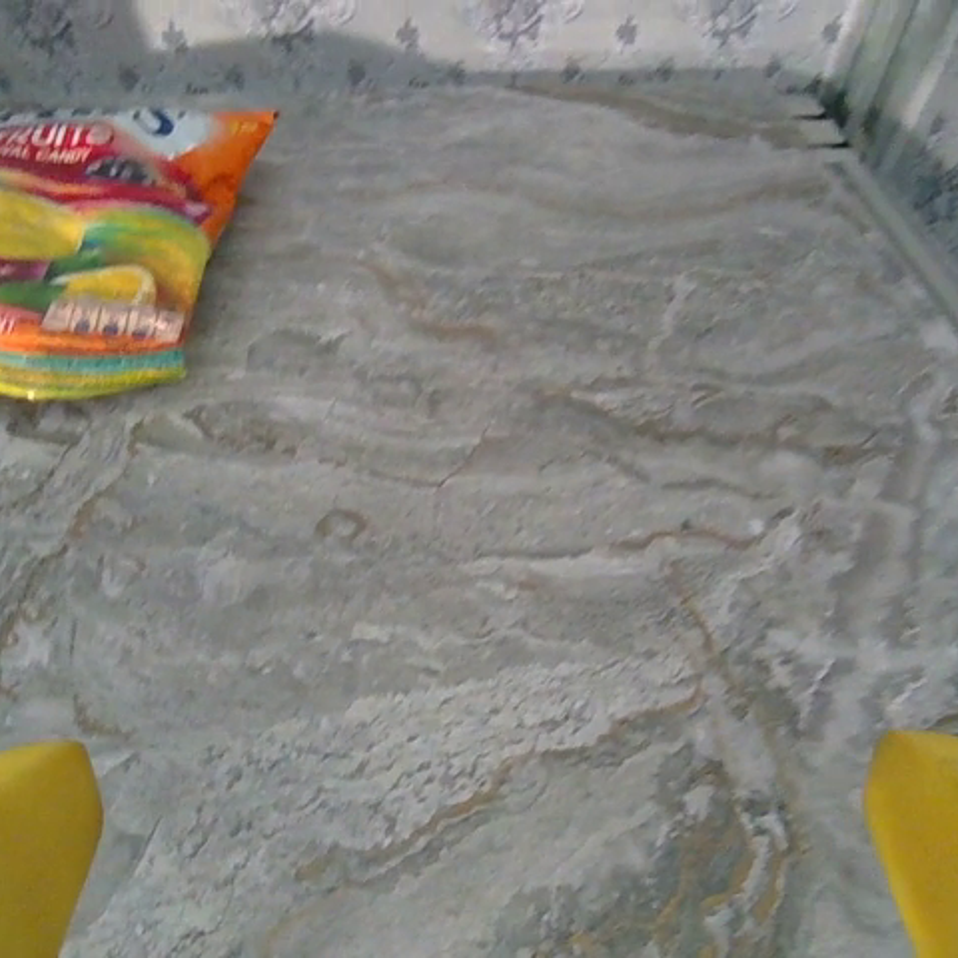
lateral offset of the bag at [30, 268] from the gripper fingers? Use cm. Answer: It comes to 14 cm to the left.
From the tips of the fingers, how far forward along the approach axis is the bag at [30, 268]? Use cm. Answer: Looks like 18 cm.
